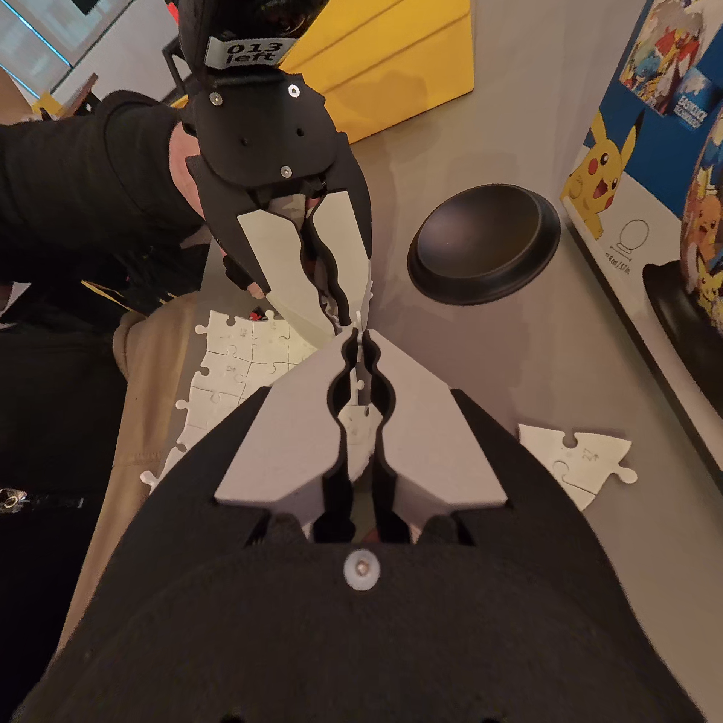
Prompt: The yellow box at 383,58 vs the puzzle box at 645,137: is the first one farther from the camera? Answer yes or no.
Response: yes

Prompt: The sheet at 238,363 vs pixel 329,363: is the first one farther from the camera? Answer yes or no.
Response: yes

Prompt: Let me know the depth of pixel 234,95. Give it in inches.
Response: Estimated at 5.9 in.

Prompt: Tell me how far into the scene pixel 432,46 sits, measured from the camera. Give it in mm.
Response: Pixel 432,46 sits about 231 mm away.

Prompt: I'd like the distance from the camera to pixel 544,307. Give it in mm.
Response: Roughly 161 mm from the viewpoint.

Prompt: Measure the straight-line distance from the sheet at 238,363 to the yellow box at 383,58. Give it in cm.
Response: I get 26.5 cm.

